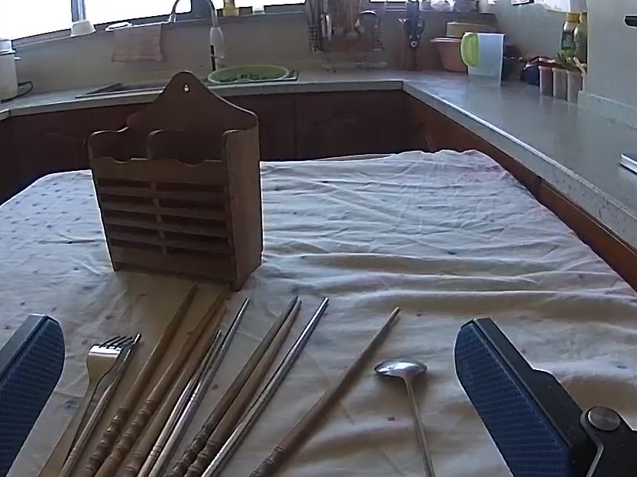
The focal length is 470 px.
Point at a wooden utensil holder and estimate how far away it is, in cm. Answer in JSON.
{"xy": [176, 180], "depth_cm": 39.6}
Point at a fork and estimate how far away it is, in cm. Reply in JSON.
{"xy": [100, 359], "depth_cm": 30.7}
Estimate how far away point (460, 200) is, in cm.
56.1
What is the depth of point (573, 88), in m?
0.94
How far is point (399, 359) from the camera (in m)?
0.30
